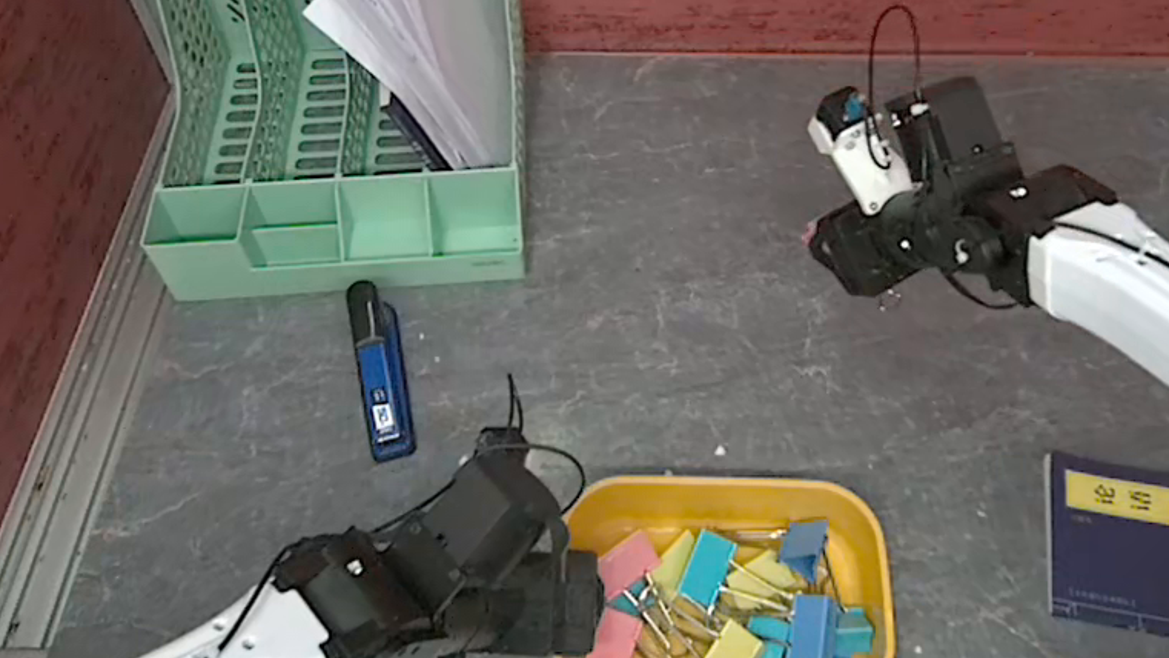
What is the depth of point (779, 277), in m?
1.058
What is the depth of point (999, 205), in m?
0.666
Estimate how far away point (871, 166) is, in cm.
80.6
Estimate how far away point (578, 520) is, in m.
0.845
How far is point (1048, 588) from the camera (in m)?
0.868
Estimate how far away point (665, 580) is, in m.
0.854
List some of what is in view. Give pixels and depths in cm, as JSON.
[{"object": "pale yellow binder clip", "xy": [759, 584], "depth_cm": 84.7}, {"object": "blue black stapler", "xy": [378, 335], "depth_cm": 97.8}, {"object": "green file organizer", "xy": [274, 128], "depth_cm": 111.1}]
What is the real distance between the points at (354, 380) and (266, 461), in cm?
9.6
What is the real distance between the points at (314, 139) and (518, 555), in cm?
61.2
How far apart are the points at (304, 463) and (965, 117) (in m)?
0.612
